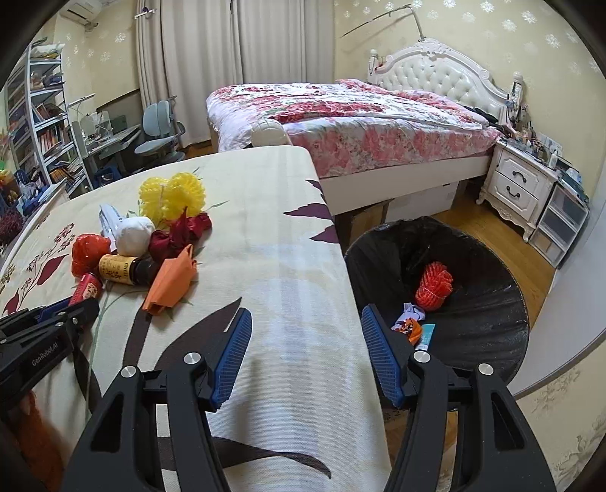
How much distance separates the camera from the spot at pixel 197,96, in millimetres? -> 2030 mm
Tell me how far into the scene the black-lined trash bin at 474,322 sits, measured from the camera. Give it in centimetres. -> 25.7 cm
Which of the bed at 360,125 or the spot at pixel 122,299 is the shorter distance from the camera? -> the spot at pixel 122,299
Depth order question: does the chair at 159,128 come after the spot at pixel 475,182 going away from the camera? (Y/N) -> Y
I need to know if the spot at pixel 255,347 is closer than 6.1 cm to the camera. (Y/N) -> N
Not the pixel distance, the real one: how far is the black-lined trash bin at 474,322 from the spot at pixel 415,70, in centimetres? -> 257.5 cm
